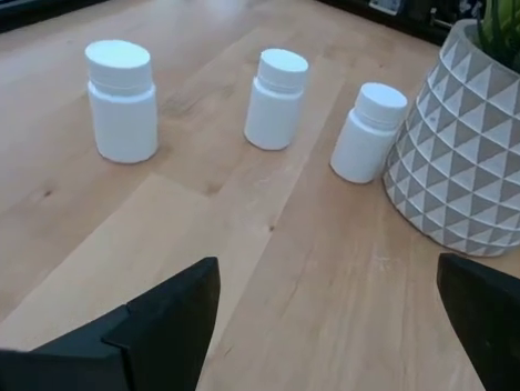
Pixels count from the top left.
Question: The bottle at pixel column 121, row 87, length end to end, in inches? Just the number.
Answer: 3.0

